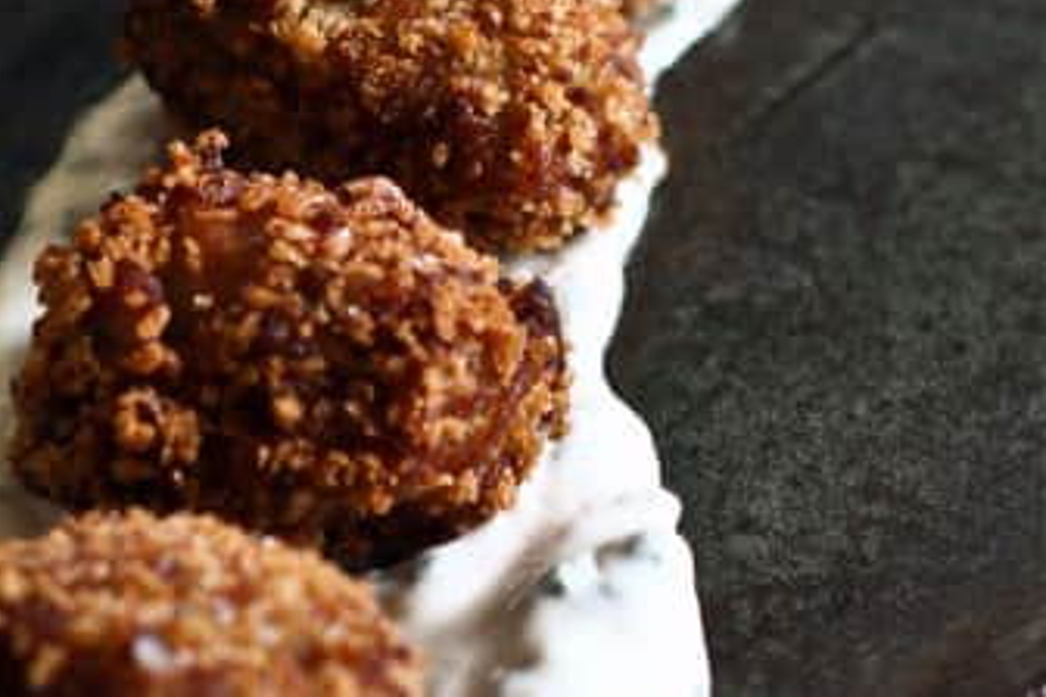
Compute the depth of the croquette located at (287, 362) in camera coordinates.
37.5 centimeters
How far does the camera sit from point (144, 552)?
35.1 centimeters
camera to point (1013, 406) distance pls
43.2 centimeters
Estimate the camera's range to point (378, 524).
39.1 centimeters
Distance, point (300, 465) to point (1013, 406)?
9.3 centimeters
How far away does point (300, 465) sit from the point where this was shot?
37.5 centimeters
